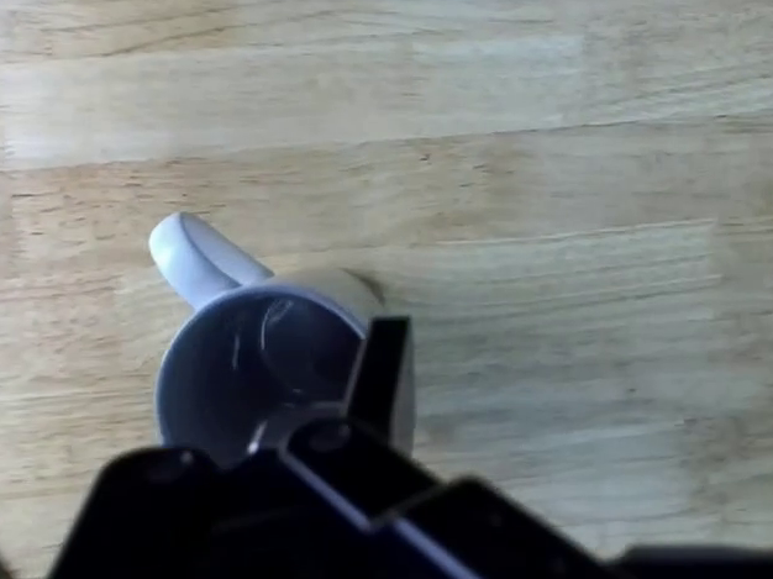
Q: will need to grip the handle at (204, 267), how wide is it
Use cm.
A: 3.8
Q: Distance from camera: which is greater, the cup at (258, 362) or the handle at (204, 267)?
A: cup
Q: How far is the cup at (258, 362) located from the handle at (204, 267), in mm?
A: 104
